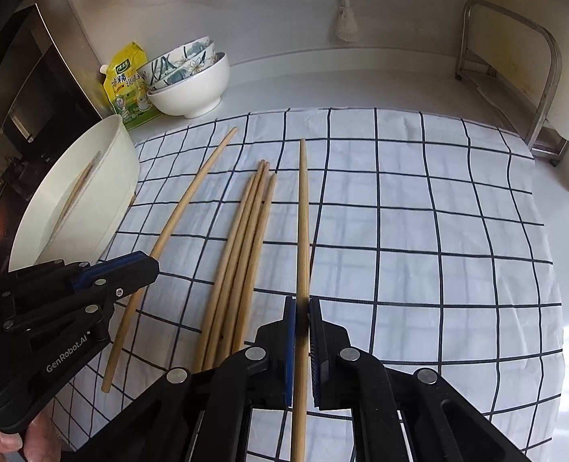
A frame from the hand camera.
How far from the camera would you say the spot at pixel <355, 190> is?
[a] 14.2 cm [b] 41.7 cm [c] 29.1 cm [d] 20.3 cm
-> d
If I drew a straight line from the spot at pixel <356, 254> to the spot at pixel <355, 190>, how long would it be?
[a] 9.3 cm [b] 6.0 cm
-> b
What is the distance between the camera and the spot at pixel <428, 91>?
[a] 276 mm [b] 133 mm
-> a
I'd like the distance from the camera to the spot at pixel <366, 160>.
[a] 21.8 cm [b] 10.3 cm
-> a
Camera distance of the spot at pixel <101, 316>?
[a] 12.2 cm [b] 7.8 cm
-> b
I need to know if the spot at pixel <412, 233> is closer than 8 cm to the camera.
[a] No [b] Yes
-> a
